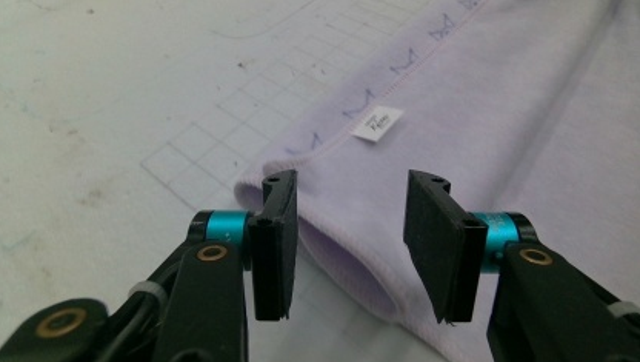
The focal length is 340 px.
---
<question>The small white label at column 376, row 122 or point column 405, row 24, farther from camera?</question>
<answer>point column 405, row 24</answer>
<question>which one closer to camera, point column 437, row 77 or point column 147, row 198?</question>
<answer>point column 147, row 198</answer>
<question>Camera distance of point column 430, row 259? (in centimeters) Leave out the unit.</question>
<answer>8.6</answer>
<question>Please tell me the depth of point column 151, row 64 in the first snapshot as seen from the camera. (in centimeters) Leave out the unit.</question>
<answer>24.1</answer>
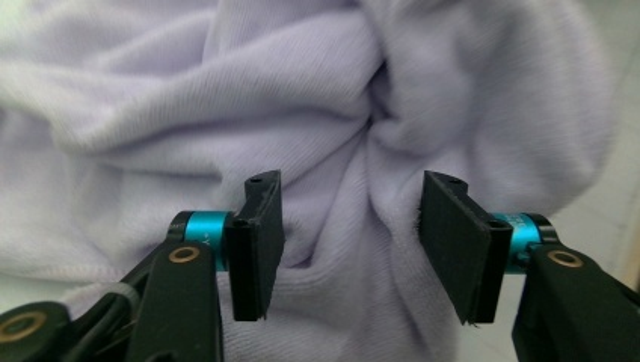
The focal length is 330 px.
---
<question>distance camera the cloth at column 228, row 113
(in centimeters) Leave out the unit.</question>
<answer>11.5</answer>
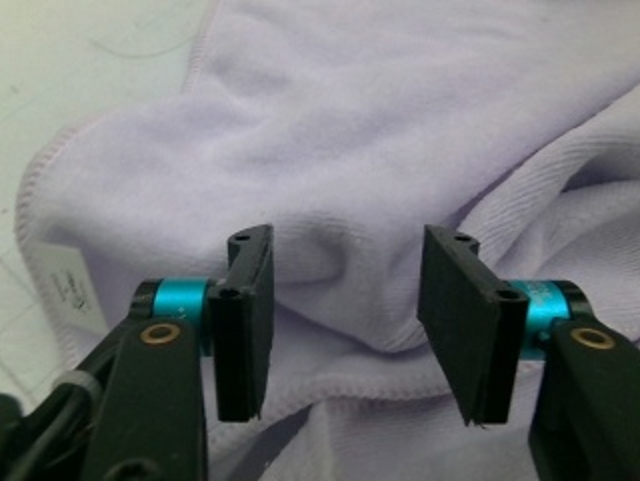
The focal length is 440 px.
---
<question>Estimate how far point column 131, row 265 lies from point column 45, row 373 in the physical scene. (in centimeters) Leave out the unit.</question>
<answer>5.3</answer>
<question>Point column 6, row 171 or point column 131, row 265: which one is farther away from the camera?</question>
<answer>point column 6, row 171</answer>
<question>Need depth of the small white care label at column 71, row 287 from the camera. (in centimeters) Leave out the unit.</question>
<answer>12.0</answer>
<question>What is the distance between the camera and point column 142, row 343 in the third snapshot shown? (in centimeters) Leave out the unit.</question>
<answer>6.7</answer>
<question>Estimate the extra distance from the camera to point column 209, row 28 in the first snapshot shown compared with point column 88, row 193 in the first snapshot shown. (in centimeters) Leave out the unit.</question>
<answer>8.9</answer>
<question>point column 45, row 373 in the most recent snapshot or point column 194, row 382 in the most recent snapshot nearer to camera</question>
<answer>point column 194, row 382 in the most recent snapshot</answer>
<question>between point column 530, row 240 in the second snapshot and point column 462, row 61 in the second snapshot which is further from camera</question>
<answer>point column 462, row 61 in the second snapshot</answer>
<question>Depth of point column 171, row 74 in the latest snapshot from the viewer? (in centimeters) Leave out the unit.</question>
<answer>19.9</answer>
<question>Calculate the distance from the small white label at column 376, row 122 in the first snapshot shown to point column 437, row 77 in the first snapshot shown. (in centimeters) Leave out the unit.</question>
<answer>6.4</answer>
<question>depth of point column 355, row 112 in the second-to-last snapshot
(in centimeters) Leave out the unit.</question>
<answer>11.8</answer>
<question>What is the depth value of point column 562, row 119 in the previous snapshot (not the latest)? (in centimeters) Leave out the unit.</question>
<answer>9.6</answer>
